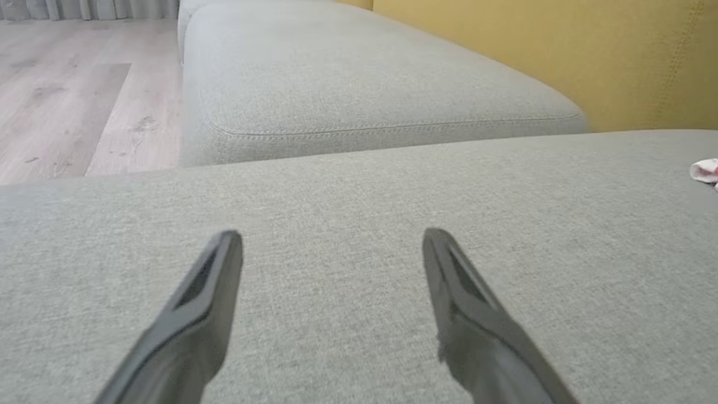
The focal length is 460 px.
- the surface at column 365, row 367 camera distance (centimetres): 17.0
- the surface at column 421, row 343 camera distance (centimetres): 18.2
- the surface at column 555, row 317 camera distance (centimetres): 20.1
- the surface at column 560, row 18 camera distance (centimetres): 77.3
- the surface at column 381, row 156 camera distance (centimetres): 36.6
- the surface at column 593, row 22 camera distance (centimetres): 71.5
